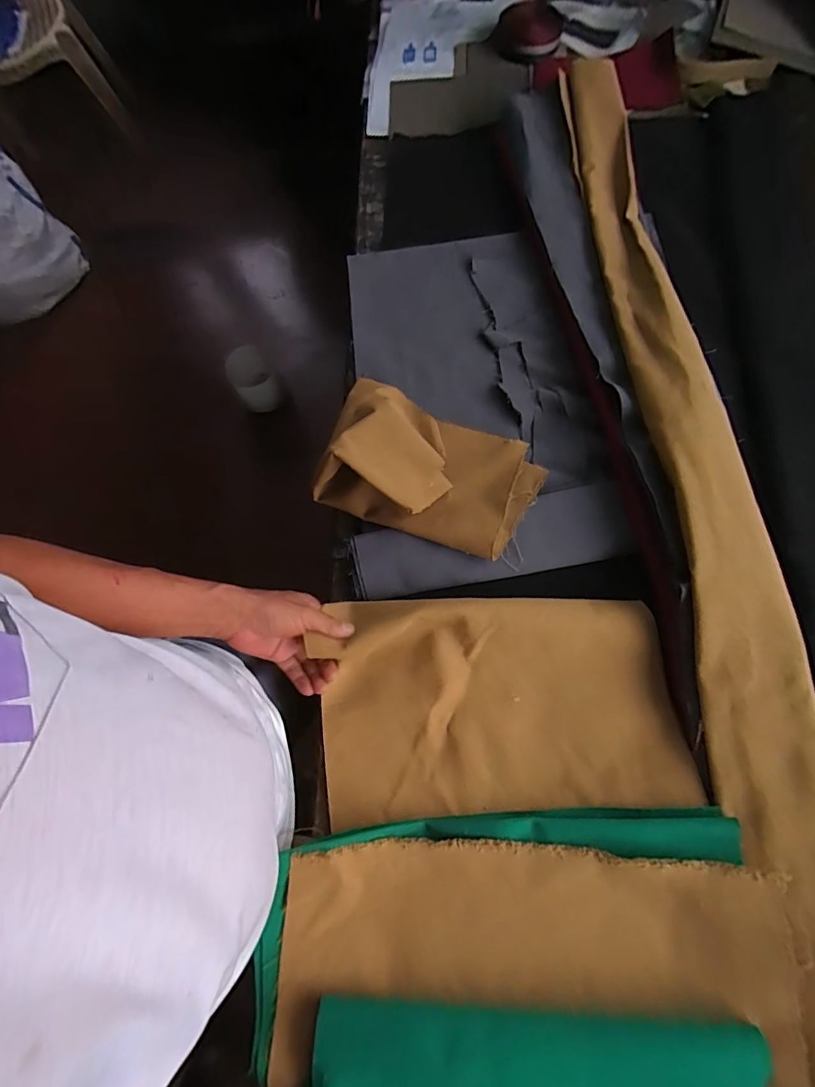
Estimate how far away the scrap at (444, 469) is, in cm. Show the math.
Edges: (332, 436), (527, 511)
Real size ≈ 23.8 cm
Size in pixels = sqrt((527 - 332)^2 + (511 - 436)^2) = 209 px
Focal length ≈ 490 px
Distance = focal length * real size / size in pixels = 490 * 23.8 / 209 = 55.8 cm
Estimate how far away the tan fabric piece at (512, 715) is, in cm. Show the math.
Edges: (322, 723), (669, 699)
Real size ≈ 36.7 cm
Size in pixels = sqrt((669 - 322)^2 + (723 - 699)^2) = 348 px
Distance = focal length * real size / size in pixels = 490 * 36.7 / 348 = 51.7 cm
